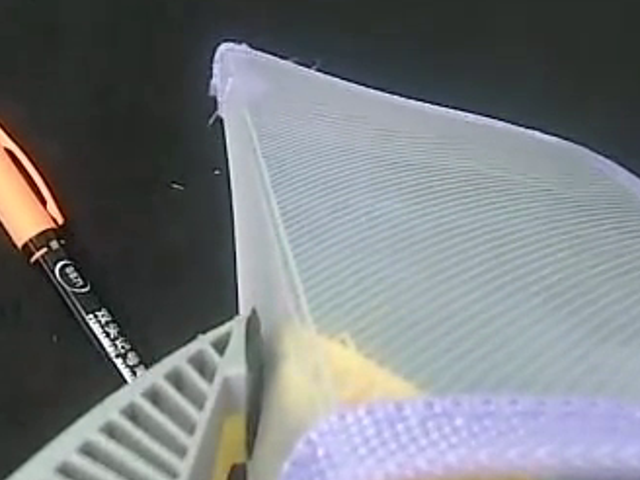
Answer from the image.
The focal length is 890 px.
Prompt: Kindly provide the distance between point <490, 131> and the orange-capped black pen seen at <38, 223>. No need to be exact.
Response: 14 centimetres.

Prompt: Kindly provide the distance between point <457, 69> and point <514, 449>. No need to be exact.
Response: 23 centimetres.

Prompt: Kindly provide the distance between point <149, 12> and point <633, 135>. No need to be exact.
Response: 18 centimetres.

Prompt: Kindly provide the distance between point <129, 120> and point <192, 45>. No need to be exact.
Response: 3 centimetres.

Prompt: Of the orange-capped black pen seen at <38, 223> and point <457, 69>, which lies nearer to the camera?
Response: The orange-capped black pen seen at <38, 223>.

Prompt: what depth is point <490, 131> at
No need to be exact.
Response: 29 centimetres.

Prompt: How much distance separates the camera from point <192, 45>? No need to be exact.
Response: 29 centimetres.

